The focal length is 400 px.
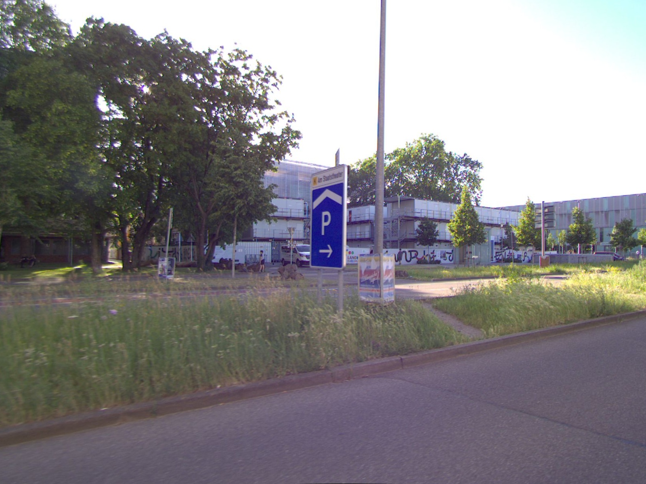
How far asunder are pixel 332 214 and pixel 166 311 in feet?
8.97

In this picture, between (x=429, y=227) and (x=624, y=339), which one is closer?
(x=624, y=339)

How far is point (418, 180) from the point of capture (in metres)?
77.4

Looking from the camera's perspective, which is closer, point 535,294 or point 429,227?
point 535,294

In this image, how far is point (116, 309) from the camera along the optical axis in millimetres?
5111

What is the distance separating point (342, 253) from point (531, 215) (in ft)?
115

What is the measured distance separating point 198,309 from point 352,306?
2.38m

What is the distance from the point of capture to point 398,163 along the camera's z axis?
72385 mm

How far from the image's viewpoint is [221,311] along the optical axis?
20.4ft

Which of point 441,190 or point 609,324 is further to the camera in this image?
point 441,190

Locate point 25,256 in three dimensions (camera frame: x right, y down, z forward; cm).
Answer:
(-2588, 125, 3641)

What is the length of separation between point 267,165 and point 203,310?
19003mm

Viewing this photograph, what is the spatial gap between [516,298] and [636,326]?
214 cm

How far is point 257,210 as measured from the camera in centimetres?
2133

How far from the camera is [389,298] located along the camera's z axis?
743 centimetres

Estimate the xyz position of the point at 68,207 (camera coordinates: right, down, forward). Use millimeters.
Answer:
(-14092, -1842, 23041)

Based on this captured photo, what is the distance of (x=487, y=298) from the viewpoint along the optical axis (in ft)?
27.3

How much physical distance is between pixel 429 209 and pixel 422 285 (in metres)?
42.6

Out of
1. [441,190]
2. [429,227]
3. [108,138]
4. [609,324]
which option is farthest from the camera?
[441,190]

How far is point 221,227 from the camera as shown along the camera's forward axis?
2705 cm

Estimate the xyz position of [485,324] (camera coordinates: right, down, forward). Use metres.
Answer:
(2.85, 1.38, 6.77)

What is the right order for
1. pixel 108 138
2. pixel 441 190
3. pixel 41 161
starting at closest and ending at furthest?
pixel 41 161 < pixel 108 138 < pixel 441 190

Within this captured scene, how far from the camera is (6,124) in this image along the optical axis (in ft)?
54.5
